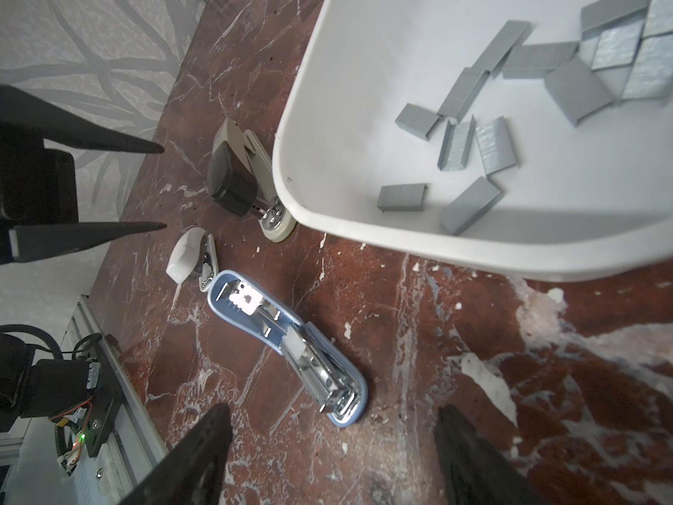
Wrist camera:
Input: depth from camera for the white tray near x=504, y=249
Measure in meters.
Output: 0.069
Input: For the small white stapler near x=186, y=255 and the blue stapler near x=285, y=346, which is farther from the camera?
Output: small white stapler
Input: What depth would a depth sensor at the camera report for the point at x=337, y=351 in meters?
Output: 0.160
